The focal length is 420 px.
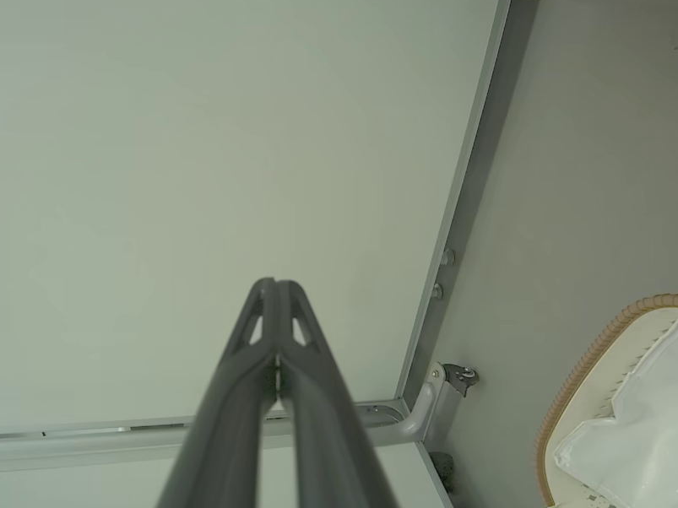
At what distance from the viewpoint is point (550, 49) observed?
2.224 feet

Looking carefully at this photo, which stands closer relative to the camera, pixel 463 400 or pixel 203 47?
pixel 203 47

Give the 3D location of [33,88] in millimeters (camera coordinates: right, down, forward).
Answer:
(-441, -244, 531)

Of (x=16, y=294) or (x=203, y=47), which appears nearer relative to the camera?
(x=203, y=47)

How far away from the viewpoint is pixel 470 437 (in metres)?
0.894

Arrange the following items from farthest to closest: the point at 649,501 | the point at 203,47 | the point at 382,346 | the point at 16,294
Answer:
the point at 382,346 → the point at 16,294 → the point at 203,47 → the point at 649,501

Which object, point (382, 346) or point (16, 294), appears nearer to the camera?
point (16, 294)

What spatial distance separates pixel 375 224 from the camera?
0.796m

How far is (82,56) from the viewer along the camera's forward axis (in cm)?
53.4

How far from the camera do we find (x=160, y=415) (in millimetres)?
907

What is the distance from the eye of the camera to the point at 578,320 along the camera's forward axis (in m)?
0.642

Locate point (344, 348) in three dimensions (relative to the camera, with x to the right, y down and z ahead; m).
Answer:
(0.010, 0.210, 0.938)

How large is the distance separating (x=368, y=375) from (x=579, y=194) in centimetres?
57.9

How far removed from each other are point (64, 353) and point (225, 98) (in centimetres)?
60.5

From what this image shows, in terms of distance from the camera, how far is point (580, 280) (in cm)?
64.1

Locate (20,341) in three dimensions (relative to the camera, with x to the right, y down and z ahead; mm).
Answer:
(-627, 175, 720)

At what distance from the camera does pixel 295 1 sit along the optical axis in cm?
58.2

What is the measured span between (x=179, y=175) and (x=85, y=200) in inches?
6.41

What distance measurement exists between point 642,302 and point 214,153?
1.845 ft

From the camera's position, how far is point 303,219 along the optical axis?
754mm

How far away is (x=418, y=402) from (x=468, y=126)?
21.79 inches

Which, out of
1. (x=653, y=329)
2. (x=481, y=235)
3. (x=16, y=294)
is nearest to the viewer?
(x=653, y=329)

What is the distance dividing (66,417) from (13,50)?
768 millimetres
